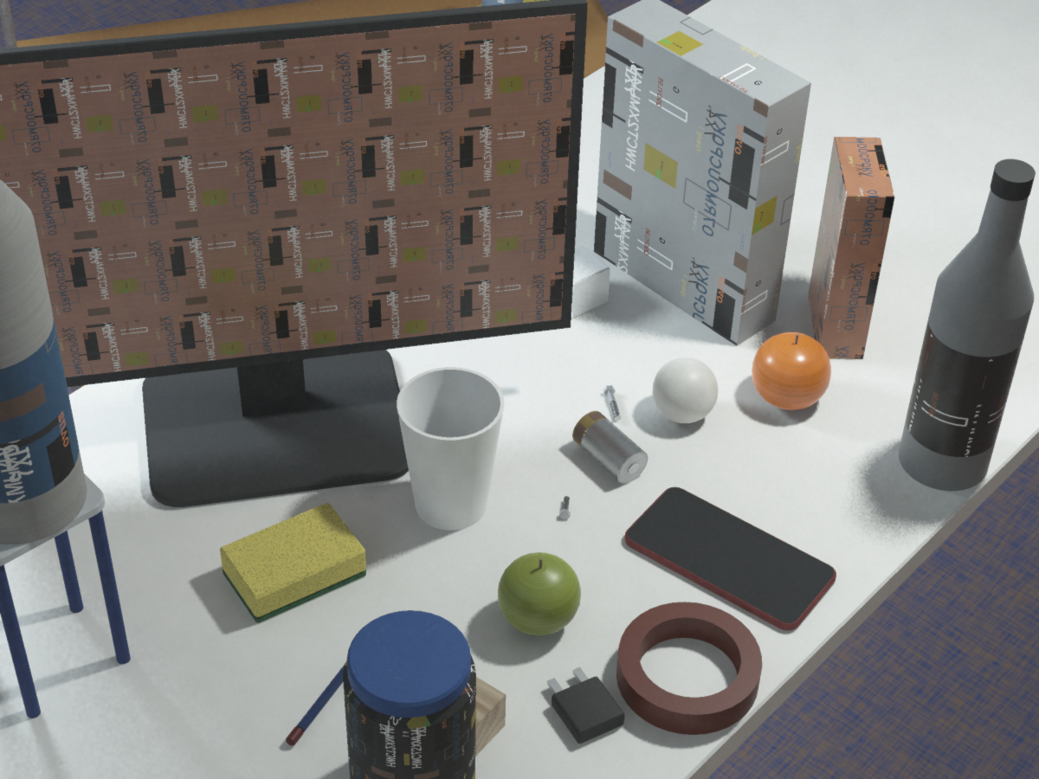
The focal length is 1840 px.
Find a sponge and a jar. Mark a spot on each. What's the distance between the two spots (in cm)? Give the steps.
Sponge: pixel (293, 562), depth ≈ 142.4 cm
Jar: pixel (410, 699), depth ≈ 118.5 cm
Difference in the image plane ≈ 12.4 cm
Depth difference = 142.4 − 118.5 = 23.9 cm
Straight-line distance = √(difference in the image plane² + depth difference²) = √(12.4² + 23.9²) = 26.9 cm
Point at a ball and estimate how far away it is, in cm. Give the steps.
Location: (685, 389)
Edge pixels: (652, 390), (718, 390)
Apparent size = 718 − 652 = 66 px
True size ≈ 5.6 cm
Distance = focal length × true size ÷ apparent size = 1840 × 5.6 ÷ 66 = 156.1 cm
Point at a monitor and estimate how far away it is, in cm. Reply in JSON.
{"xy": [296, 222], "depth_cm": 143.4}
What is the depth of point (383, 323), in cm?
152.1
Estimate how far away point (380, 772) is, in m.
1.232
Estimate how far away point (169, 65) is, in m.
1.318
